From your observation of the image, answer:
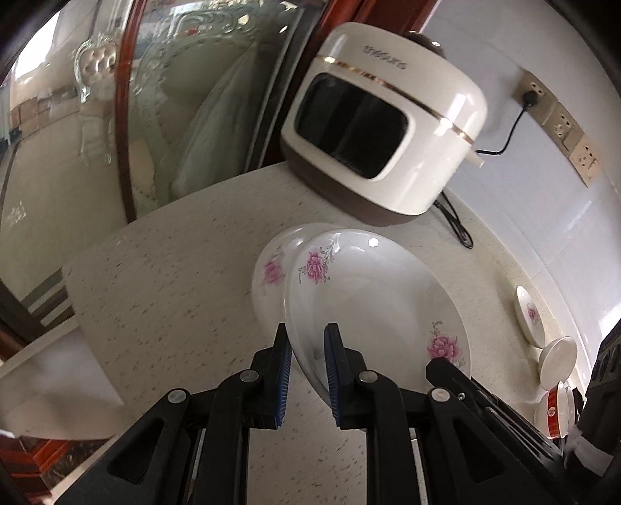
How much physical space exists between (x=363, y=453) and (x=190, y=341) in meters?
0.138

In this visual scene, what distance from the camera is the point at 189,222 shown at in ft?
0.608

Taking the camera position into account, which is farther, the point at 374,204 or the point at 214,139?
the point at 214,139

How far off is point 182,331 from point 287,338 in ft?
0.258

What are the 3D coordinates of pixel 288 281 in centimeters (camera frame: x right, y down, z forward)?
(-0.9, 0.7, 12.1)

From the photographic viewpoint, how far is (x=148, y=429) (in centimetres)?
4.6

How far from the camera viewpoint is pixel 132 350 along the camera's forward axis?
112mm

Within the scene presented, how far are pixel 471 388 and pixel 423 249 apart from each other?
23.9 centimetres

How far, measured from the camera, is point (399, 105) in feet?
0.516

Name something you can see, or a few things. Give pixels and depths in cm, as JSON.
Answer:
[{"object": "speckled counter", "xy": [174, 272], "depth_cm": 15.5}]

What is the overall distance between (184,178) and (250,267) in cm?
47.7

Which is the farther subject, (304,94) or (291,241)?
(304,94)

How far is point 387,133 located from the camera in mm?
175

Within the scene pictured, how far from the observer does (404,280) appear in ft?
0.563

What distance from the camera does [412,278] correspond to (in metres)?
0.172

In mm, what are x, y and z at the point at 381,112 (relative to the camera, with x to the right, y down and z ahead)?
(64, -132, 167)

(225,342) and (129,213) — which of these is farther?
(129,213)

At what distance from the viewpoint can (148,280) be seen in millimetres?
142
